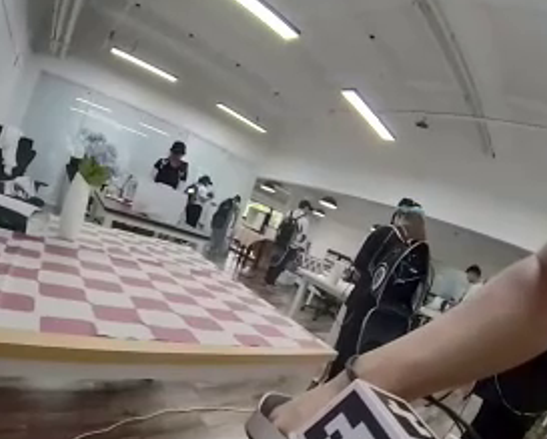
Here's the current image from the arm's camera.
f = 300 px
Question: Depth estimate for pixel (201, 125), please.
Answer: 5.64 metres

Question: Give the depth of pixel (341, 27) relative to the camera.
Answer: 3.38 metres

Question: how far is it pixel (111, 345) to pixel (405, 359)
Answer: 0.37 metres

